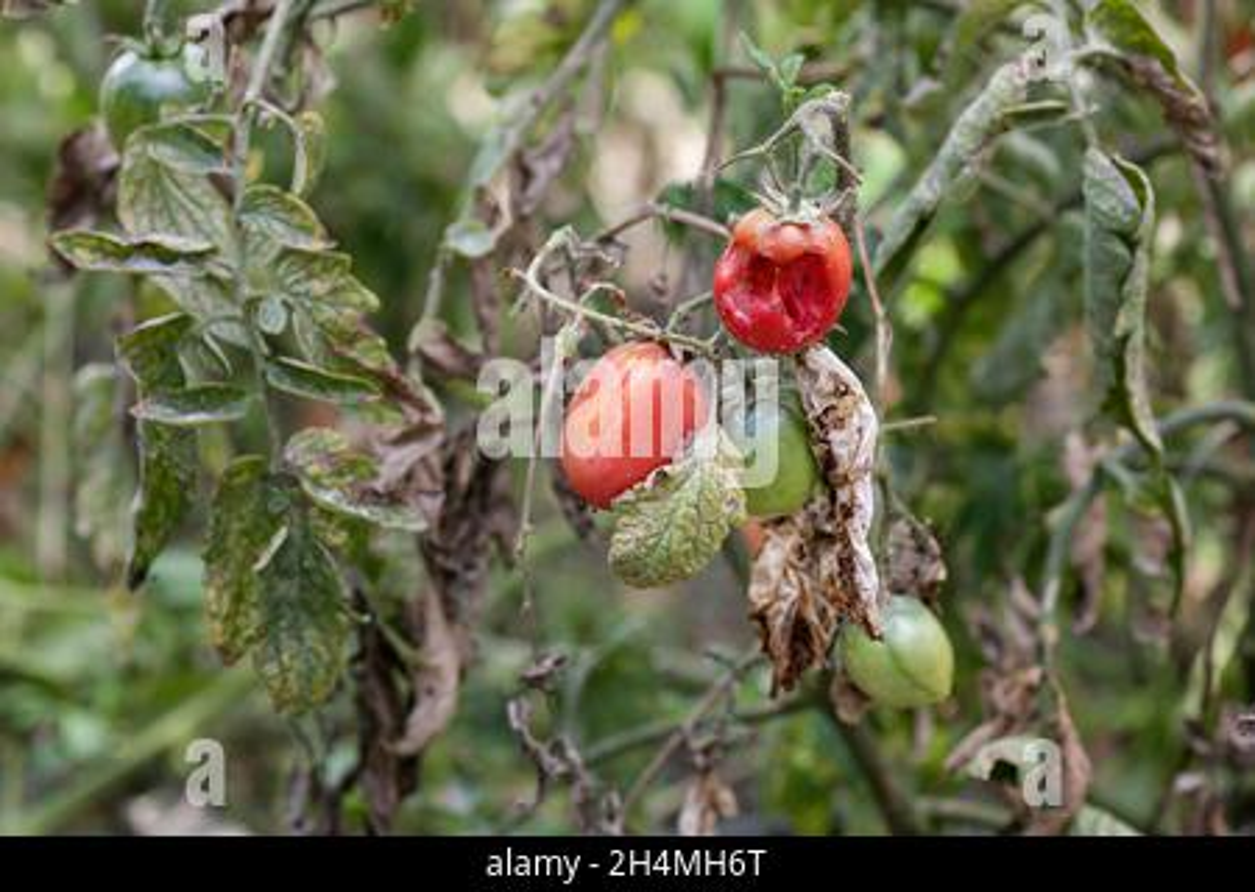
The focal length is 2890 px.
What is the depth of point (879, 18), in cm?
125.3
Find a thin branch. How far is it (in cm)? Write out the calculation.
Location: (589, 310)
Edges: (528, 266), (709, 355)
Apparent size = √((709 - 528)² + (355 - 266)²) = 202 px
True size ≈ 6.4 cm
Distance = focal length × true size / apparent size = 2890 × 6.4 / 202 = 91.6 cm
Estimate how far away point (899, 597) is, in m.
1.011
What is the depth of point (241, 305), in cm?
100.1
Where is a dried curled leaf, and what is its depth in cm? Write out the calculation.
Location: (821, 533)
Edges: (790, 687), (846, 366)
Apparent size = √((846 - 790)² + (687 - 366)²) = 326 px
True size ≈ 10.3 cm
Distance = focal length × true size / apparent size = 2890 × 10.3 / 326 = 91.3 cm
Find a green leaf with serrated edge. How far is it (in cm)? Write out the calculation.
Location: (1128, 321)
Edges: (1094, 149), (1178, 600)
Apparent size = √((1178 - 1094)² + (600 - 149)²) = 459 px
True size ≈ 16.1 cm
Distance = focal length × true size / apparent size = 2890 × 16.1 / 459 = 101.4 cm
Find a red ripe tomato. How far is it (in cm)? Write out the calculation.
Location: (628, 419)
Edges: (575, 489), (673, 360)
Apparent size = √((673 - 575)² + (489 - 360)²) = 162 px
True size ≈ 5.0 cm
Distance = focal length × true size / apparent size = 2890 × 5.0 / 162 = 89.2 cm
